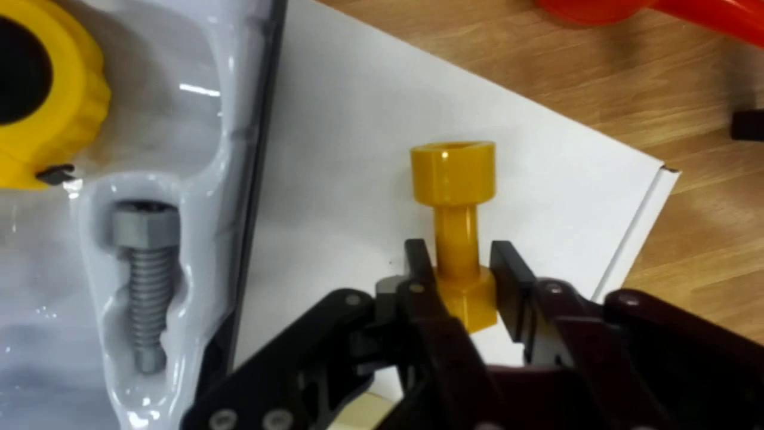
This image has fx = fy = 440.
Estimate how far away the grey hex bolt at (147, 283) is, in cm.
13.5
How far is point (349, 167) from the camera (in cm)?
17.6
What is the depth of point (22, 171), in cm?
12.1
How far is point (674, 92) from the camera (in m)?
0.303
